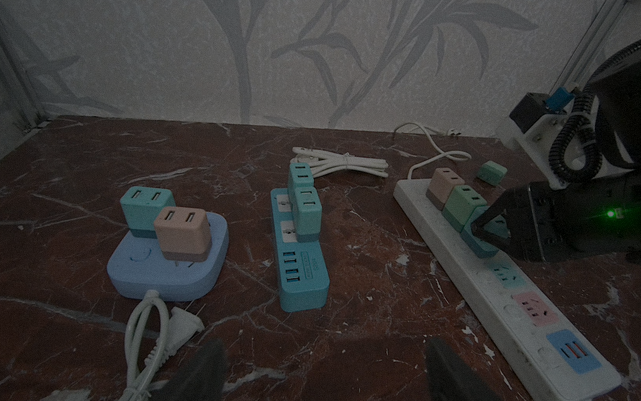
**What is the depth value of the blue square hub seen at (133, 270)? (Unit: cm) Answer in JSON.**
{"result_cm": 25.2}

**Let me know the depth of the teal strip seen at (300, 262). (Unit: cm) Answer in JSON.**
{"result_cm": 28.2}

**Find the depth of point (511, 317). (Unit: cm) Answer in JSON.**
{"result_cm": 26.2}

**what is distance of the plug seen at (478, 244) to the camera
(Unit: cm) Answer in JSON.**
{"result_cm": 31.7}

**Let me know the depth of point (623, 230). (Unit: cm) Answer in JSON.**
{"result_cm": 18.4}

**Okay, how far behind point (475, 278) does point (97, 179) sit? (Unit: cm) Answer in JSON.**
{"result_cm": 9.2}

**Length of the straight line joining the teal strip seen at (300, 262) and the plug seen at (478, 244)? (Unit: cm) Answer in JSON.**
{"result_cm": 21.6}

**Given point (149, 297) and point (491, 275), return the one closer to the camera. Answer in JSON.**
{"result": "point (149, 297)"}

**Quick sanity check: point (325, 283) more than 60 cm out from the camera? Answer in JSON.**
{"result": false}

